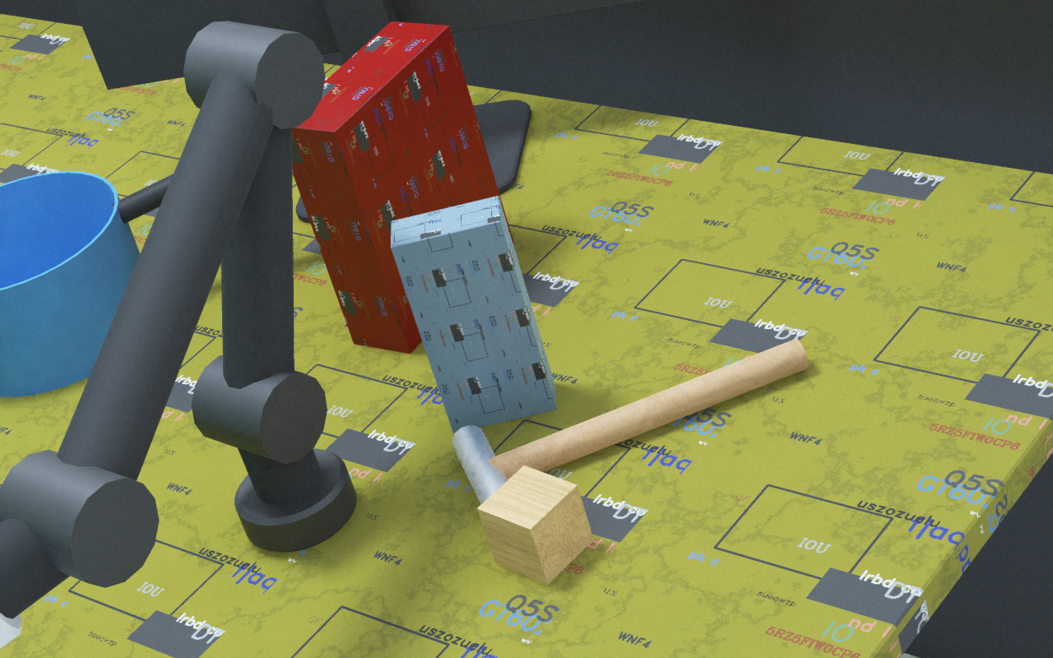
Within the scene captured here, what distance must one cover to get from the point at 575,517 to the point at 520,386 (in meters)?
0.181

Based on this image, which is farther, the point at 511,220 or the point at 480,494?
the point at 511,220

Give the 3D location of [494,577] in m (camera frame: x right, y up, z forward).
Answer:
(-0.024, -0.183, 1.639)

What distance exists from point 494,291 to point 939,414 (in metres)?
0.352

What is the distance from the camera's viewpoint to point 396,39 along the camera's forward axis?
6.202 ft

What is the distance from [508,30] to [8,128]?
583 millimetres

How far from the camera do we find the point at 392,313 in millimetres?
1885

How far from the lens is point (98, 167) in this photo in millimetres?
2340

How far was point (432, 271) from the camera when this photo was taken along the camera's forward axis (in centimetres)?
170.9

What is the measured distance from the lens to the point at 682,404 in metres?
1.724

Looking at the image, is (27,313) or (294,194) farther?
(294,194)

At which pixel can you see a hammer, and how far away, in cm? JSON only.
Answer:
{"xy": [623, 419], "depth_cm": 171.9}

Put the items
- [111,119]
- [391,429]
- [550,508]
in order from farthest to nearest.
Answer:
[111,119], [391,429], [550,508]

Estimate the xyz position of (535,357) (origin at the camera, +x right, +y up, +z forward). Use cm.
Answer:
(0.7, -2.2, 175.9)

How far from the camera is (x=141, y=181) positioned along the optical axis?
2.290 metres

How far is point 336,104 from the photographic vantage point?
5.967 feet

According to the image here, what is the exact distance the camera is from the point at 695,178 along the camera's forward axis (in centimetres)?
202.6

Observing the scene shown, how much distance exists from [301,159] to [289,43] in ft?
0.791
